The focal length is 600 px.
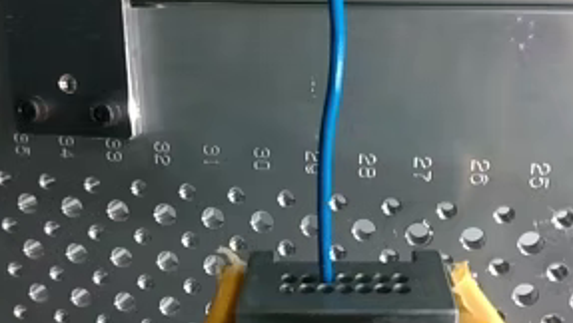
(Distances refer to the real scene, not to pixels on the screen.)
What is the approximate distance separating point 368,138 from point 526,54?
60mm

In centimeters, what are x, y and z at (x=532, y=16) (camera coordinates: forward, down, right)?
(19.3, -4.7, 7.9)

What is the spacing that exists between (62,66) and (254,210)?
0.09 meters

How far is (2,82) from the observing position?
24.9cm

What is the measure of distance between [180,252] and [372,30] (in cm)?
11.5

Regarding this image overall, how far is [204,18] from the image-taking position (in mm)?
222

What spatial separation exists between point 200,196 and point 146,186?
0.02m

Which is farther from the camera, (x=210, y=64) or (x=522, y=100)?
(x=210, y=64)

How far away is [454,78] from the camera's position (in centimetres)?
20.4

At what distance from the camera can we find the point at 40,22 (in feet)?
0.77

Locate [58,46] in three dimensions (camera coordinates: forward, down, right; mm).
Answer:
(235, -42, -84)

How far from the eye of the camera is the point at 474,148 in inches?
8.13

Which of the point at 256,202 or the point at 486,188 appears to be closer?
the point at 486,188

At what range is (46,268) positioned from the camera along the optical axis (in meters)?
0.26

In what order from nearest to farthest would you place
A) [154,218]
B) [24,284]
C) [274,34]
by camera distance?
[274,34]
[154,218]
[24,284]

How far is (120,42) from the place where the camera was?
22.8 centimetres

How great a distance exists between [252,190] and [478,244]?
87 mm

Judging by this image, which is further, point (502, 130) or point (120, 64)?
point (120, 64)

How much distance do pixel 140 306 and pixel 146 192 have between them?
0.05 meters

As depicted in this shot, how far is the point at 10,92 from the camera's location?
0.814 ft

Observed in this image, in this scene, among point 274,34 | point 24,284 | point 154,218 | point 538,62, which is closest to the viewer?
point 538,62

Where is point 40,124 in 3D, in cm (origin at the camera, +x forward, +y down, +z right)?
(24.2, -1.4, -9.4)

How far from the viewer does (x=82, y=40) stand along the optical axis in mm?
232
